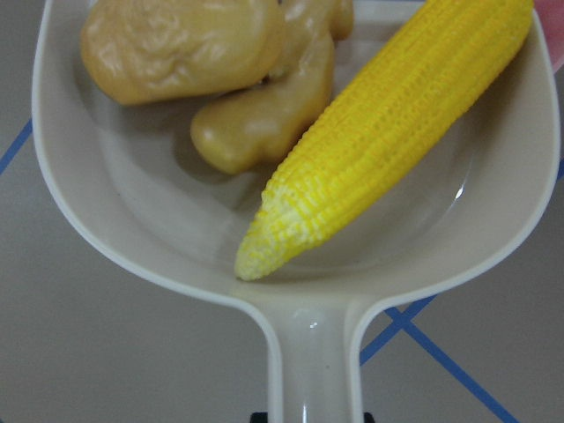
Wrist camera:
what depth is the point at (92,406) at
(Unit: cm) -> 43 cm
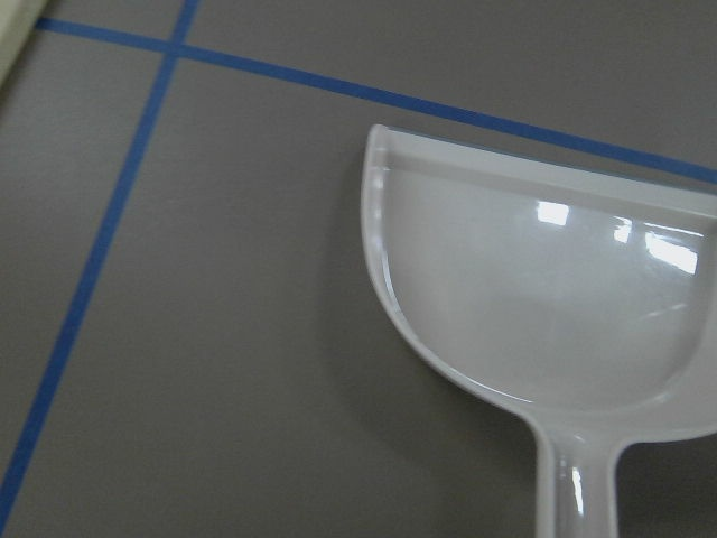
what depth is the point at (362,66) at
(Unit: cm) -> 35 cm
